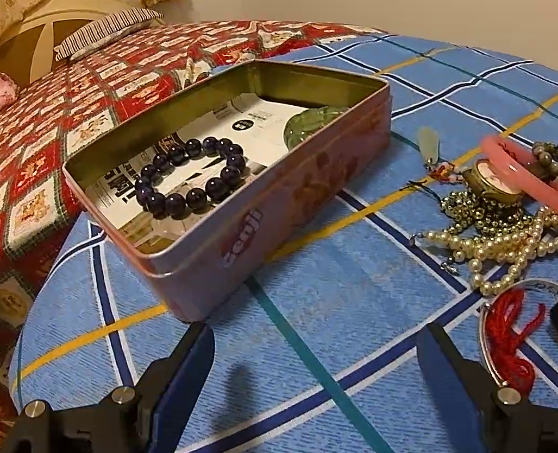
| the tin seen at column 256, row 212 camera range | 0.151 meters |
| point column 532, row 340 camera range | 0.110 meters |
| point column 240, row 191 camera range | 0.140 meters |
| point column 182, row 12 camera range | 1.910 meters |
